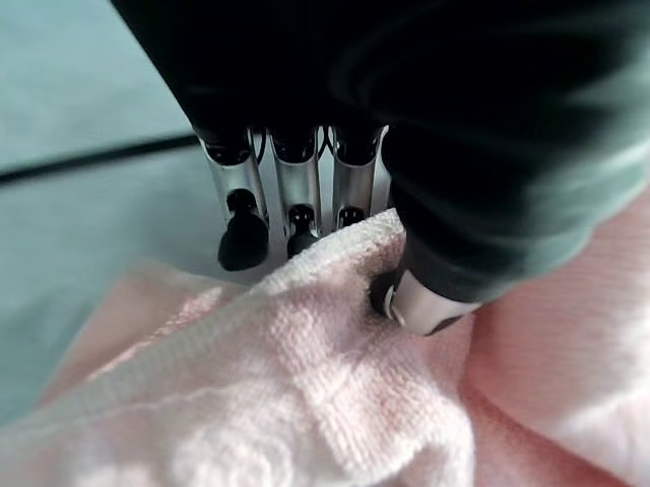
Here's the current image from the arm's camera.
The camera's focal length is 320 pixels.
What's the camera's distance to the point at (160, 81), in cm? 17.3
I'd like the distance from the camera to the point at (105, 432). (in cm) 15.2
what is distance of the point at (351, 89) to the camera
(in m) 0.061
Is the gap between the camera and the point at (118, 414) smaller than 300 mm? Yes.
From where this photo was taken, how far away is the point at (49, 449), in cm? 14.9
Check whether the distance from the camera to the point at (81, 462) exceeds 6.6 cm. Yes.
